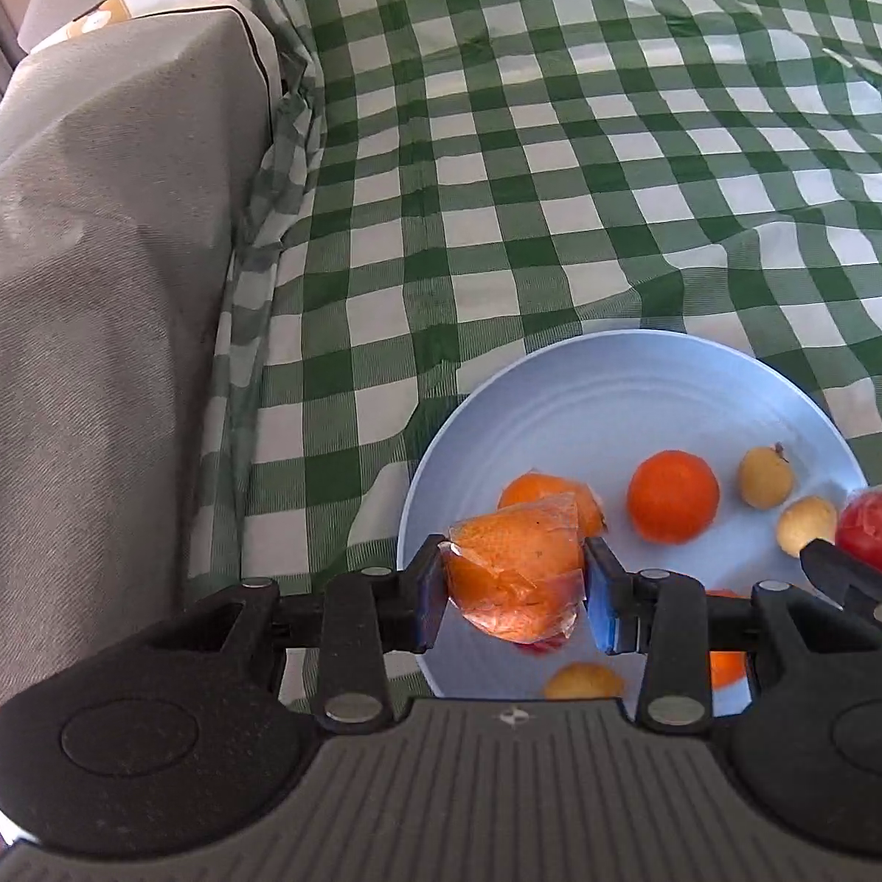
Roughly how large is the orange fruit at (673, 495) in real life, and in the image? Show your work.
Physical size ≈ 3.7 cm
Edges: (673, 450), (673, 543)
Apparent size = 543 - 450 = 93 px
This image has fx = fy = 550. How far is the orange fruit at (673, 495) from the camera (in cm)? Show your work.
Distance = focal length × physical size / apparent size = 550 × 3.7 / 93 = 21.9 cm
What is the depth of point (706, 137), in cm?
35.1
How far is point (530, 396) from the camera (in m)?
0.241
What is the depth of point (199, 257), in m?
0.249
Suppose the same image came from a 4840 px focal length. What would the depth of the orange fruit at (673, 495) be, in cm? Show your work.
Distance = focal length × physical size / apparent size = 4840 × 3.7 / 93 = 192.6 cm
